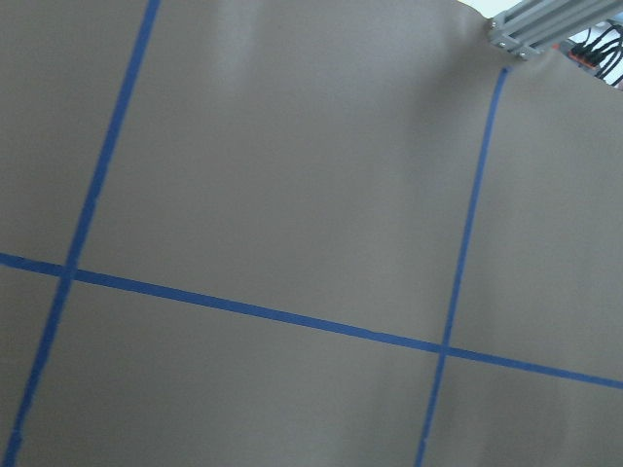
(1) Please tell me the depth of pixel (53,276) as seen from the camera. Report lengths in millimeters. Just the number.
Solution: 386
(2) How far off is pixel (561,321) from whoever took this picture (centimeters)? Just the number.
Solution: 58.9
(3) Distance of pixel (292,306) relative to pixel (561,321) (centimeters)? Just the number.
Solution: 37.0
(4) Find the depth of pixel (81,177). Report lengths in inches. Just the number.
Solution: 15.5
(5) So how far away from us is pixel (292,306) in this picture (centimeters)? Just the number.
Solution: 46.0
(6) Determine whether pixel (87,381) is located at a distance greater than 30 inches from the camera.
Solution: nope
